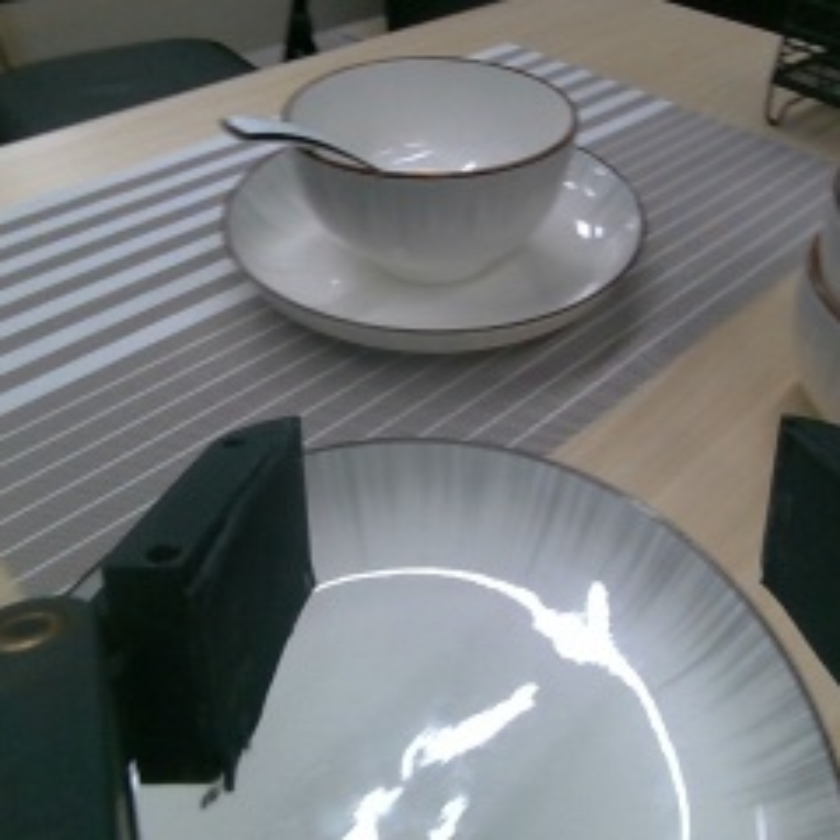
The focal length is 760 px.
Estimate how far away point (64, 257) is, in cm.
35.3
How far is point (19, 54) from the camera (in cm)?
134.6
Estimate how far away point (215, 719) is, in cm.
7.1
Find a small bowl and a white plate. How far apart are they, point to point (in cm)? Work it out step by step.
Small bowl: pixel (456, 120), depth: about 34.7 cm
White plate: pixel (267, 243), depth: about 33.8 cm
Offset across the image: about 10.2 cm
Depth offset = 34.7 - 33.8 = 0.9 cm
Straight-line distance = sqrt(offset across the image^2 + depth offset^2) = sqrt(10.2^2 + 0.9^2) = 10.2 cm
